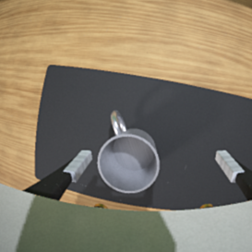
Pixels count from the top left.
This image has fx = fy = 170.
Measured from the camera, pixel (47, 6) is 0.33 m away.
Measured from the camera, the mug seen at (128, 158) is 0.32 m away.
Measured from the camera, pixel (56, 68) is 0.33 m away.
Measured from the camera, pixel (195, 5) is 0.29 m away.
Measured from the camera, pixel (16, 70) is 0.35 m away.
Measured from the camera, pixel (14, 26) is 0.35 m away.
